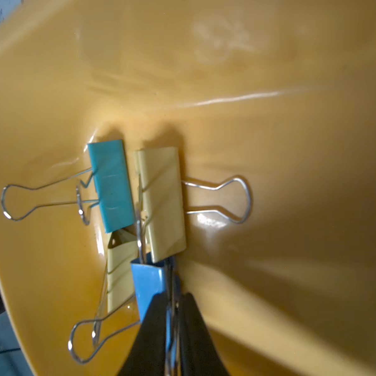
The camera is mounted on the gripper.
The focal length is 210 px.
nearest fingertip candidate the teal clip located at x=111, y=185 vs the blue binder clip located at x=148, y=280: blue binder clip
